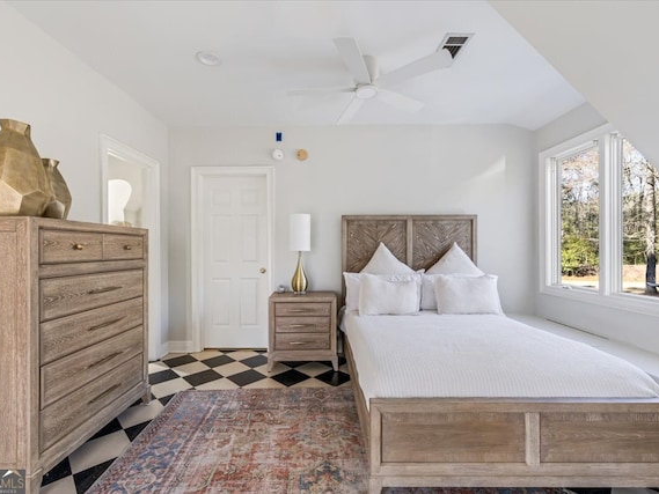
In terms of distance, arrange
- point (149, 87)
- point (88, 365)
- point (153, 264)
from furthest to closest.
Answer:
point (153, 264), point (149, 87), point (88, 365)

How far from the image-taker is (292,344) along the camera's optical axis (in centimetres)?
289

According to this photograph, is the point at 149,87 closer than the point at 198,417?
No

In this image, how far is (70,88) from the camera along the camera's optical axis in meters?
2.08

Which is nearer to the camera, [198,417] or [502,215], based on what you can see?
[198,417]

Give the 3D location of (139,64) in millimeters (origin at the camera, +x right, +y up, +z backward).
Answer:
(-1467, 1409, -2245)

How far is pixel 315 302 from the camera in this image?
115 inches

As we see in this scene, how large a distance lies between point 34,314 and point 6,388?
34 cm

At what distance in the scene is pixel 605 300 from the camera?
2591mm

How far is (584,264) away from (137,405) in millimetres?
4136

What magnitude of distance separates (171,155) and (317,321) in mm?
2515

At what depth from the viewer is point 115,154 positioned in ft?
8.44

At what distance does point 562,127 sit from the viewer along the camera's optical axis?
3029 mm

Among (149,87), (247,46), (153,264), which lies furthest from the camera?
(153,264)

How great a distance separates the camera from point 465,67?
2.35 meters

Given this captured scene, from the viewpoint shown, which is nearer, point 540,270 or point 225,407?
point 225,407

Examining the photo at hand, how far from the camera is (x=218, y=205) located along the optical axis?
11.4ft

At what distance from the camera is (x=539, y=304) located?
3.37 m

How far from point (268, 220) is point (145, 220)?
1.31 m

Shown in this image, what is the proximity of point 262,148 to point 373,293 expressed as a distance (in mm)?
2057

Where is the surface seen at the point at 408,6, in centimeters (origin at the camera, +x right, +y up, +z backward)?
(46, 140, -174)

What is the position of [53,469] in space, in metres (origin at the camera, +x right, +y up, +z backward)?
(-1.57, -1.26, -1.64)

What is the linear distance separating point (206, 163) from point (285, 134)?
970 mm
